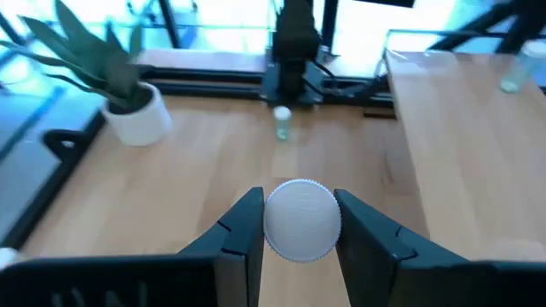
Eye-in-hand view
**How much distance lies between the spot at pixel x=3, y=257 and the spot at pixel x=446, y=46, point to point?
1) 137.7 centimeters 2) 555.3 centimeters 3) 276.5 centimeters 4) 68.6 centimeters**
4)

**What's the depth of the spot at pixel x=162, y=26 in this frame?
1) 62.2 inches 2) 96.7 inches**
2)

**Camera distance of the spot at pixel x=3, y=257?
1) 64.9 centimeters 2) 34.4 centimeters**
2)

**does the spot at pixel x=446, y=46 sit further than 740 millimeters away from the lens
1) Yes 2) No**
2)

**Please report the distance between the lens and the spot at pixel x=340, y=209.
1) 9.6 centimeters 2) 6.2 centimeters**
1)

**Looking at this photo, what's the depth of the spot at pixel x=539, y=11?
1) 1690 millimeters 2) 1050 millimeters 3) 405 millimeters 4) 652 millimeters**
3)

